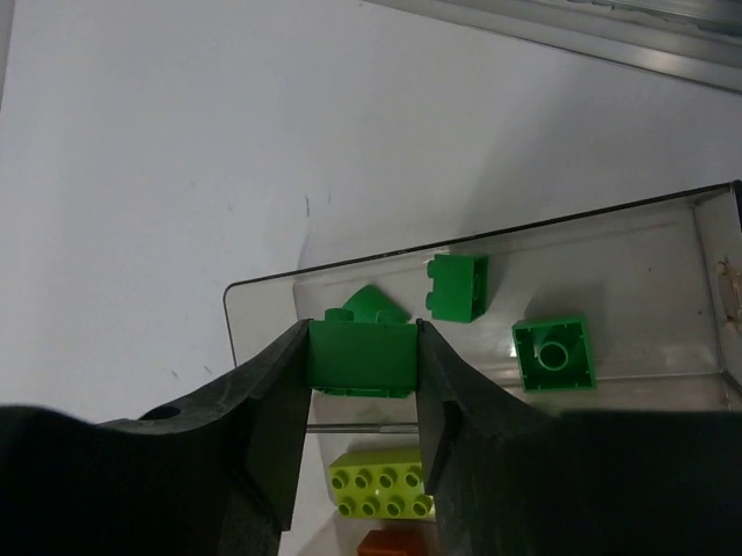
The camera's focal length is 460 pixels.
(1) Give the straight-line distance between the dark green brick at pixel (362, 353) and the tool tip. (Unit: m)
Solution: 0.015m
